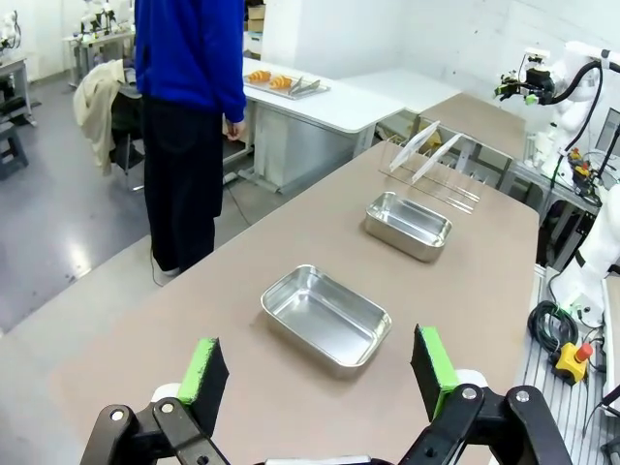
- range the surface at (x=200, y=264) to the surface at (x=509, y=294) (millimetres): 644
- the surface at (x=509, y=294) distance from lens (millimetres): 677
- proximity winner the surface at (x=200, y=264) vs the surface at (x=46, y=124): surface at (x=200, y=264)
